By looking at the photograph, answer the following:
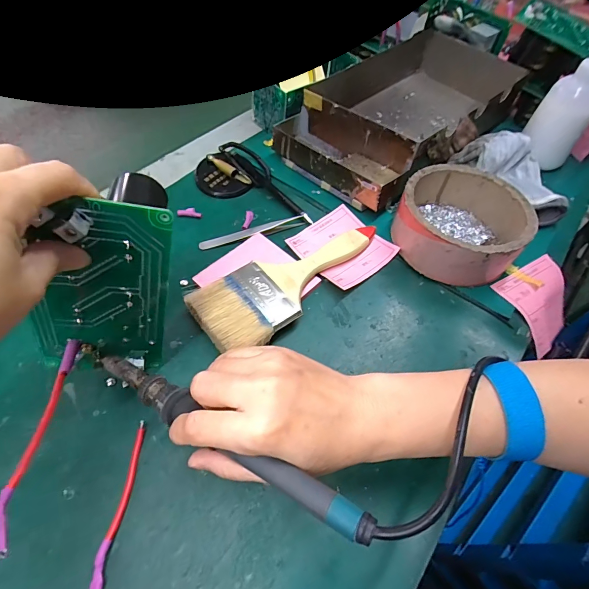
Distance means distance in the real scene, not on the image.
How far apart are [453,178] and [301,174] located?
17.2 cm

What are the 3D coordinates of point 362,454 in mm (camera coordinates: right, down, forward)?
(36, 86, 190)

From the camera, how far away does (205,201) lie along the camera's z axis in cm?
39.4

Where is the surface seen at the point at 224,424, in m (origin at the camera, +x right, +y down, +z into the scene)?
(-0.034, 0.063, 0.174)

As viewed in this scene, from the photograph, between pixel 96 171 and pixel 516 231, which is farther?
pixel 96 171

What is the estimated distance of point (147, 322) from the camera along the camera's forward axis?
243mm

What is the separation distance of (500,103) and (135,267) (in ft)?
1.627

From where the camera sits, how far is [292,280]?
317mm

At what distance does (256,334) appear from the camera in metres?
0.282

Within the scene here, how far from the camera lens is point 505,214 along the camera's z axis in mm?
363

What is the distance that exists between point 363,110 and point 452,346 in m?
0.366

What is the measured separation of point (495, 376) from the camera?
7.74 inches

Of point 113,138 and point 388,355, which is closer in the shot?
point 388,355

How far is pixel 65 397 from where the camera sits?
0.268 m

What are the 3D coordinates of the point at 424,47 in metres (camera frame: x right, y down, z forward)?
(0.199, -0.377, 0.541)

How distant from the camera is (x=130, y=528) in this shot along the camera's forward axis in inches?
8.83

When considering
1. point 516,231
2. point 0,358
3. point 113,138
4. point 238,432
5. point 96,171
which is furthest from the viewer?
point 113,138

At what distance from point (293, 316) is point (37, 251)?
0.600 ft

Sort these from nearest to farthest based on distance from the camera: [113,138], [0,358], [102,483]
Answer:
[102,483] < [0,358] < [113,138]

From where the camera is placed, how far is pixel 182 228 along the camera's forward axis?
366 mm

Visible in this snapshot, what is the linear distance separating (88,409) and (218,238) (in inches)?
7.42

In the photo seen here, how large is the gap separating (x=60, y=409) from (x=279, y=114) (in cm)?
38.8

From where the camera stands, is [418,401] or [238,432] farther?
[418,401]
